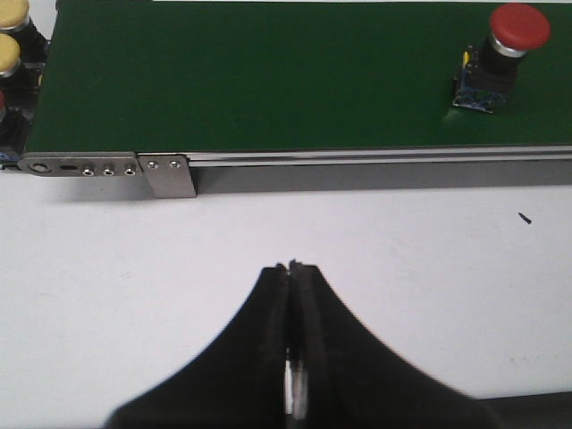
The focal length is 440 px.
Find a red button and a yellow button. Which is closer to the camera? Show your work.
Red button: pixel (519, 26), depth ≈ 29.3 cm
Yellow button: pixel (9, 45), depth ≈ 33.4 cm
Comparison: 29.3 < 33.4
Closer: red button
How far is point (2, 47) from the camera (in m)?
0.332
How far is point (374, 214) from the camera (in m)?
0.374
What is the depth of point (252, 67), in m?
0.347
